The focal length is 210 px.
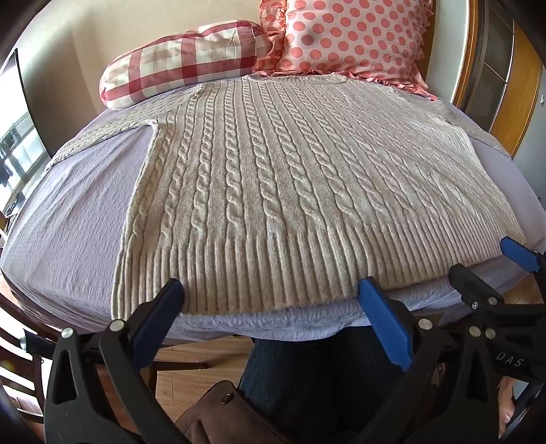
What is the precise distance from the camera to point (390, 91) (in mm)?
343

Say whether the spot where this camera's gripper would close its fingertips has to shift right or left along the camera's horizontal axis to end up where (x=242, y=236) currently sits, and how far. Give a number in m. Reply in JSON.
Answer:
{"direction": "left", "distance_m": 0.019}

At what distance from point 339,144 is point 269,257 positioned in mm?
145

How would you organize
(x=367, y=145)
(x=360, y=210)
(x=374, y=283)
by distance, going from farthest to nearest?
(x=367, y=145) > (x=360, y=210) > (x=374, y=283)

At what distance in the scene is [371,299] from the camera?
0.096 meters

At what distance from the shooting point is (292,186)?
0.163 m

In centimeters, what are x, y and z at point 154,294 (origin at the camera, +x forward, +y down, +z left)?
(11.2, 4.5, 7.4)

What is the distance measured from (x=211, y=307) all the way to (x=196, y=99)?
0.342 meters

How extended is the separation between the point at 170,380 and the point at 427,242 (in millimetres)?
1026

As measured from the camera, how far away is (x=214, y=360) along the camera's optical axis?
2.362ft

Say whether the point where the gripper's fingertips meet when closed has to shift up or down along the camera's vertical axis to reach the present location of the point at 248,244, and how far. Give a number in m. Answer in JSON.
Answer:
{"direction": "up", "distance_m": 0.021}

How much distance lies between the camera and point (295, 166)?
17.9cm

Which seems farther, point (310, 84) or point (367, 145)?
point (310, 84)

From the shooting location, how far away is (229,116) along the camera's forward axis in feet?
0.805

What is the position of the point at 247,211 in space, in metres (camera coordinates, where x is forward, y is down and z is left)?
(0.149, -0.009, 0.017)

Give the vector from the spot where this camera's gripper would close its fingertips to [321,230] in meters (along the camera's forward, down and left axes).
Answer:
(0.007, -0.030, -0.033)

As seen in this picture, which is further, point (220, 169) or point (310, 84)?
point (310, 84)

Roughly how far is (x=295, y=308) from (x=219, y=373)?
84.1 centimetres

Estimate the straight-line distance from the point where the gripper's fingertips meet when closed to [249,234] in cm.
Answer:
3.1

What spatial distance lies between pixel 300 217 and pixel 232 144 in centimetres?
11.3

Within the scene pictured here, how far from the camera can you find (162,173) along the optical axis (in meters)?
0.180

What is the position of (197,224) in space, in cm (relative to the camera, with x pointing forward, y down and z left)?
(14.3, 0.1, 5.3)

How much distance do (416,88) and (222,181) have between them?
633 mm

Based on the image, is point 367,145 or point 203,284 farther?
point 367,145

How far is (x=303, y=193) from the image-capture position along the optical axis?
15.8 cm

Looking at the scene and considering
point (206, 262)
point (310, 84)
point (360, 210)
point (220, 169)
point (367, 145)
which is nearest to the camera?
point (206, 262)

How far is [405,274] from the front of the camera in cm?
11.4
